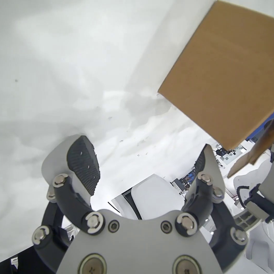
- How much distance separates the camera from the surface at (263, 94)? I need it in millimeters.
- About 75mm.
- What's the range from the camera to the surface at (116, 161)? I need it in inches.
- About 6.9in.
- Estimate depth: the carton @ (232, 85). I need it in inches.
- About 3.4in.
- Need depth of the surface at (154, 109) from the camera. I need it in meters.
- About 0.141m.
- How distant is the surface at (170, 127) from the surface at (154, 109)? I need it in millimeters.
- About 68mm.
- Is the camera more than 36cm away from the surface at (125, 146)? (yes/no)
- No.
